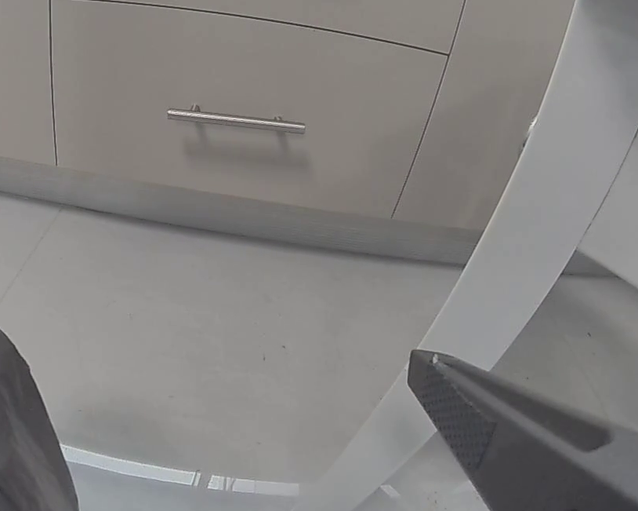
farther-by the spot at pixel (x=23, y=167) vs the spot at pixel (x=1, y=317): 115 millimeters
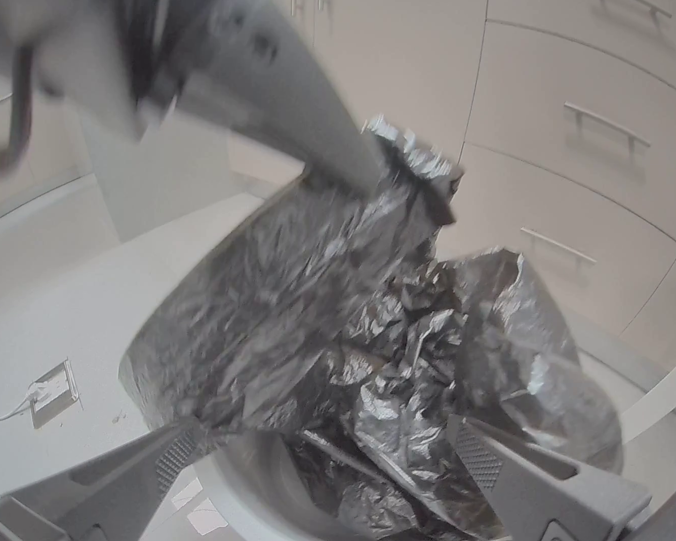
farther-by the spot at pixel (x=503, y=109) vs the spot at pixel (x=297, y=277): 283 millimeters
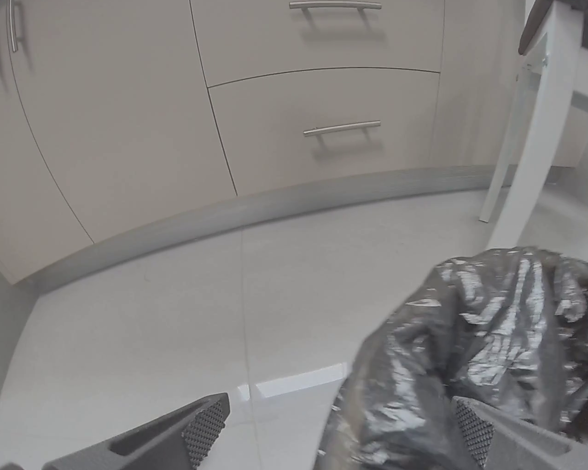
farther-by the spot at pixel (x=497, y=87) vs the spot at pixel (x=181, y=423): 357 millimeters
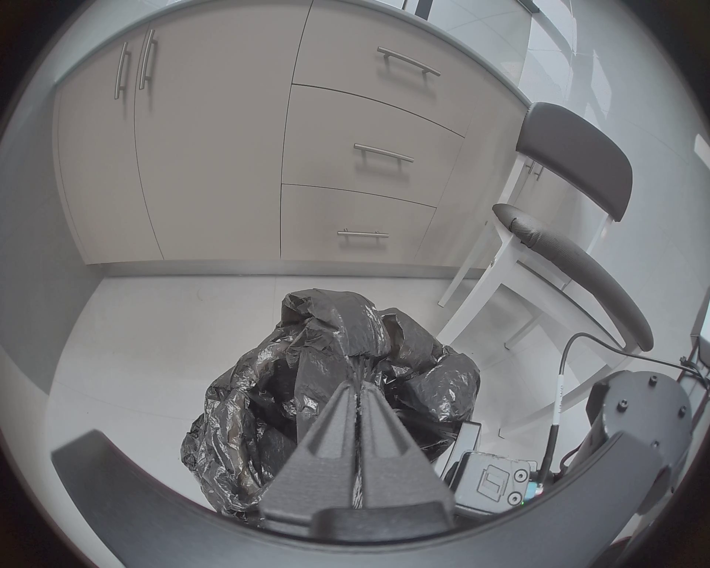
farther-by the spot at pixel (x=284, y=274) vs the spot at pixel (x=223, y=244): 201 millimeters
